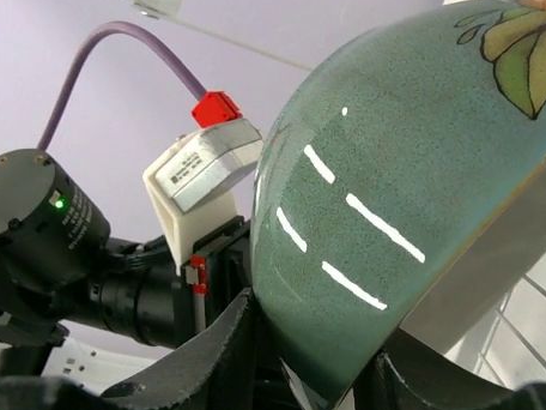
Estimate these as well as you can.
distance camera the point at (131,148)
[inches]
28.6
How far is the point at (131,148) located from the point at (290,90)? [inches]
10.0
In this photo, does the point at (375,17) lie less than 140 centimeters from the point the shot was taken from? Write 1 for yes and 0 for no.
1
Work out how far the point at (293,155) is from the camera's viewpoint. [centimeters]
9.7
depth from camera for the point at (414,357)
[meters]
0.084
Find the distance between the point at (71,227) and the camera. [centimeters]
24.6
